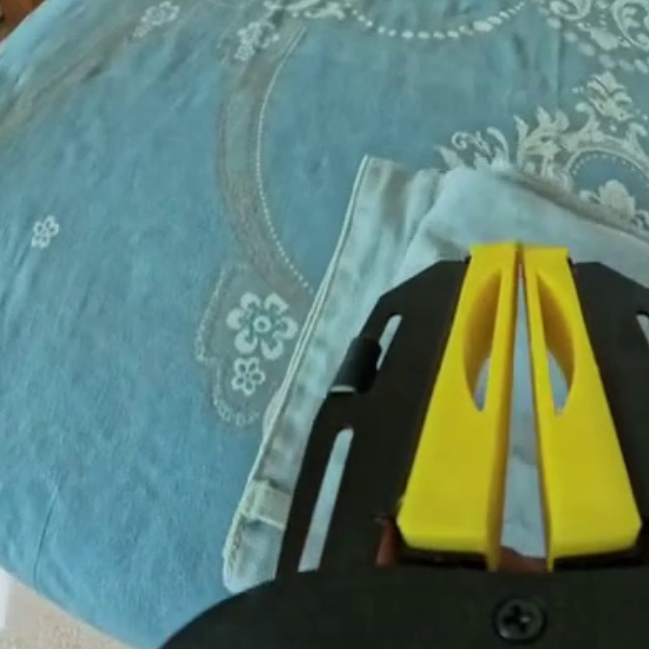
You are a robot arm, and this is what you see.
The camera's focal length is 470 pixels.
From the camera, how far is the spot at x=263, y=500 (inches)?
In camera coordinates, the spot at x=263, y=500 has a depth of 8.2 inches.

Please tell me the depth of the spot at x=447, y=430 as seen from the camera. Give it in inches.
Seen from the camera, the spot at x=447, y=430 lies at a depth of 3.0 inches.

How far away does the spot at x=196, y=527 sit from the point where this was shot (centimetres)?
The spot at x=196, y=527 has a depth from the camera of 24.4 centimetres.

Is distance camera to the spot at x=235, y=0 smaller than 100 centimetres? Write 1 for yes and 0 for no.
1

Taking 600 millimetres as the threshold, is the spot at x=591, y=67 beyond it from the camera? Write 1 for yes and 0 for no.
0

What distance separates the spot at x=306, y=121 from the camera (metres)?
The distance from the camera to the spot at x=306, y=121 is 0.341 metres.

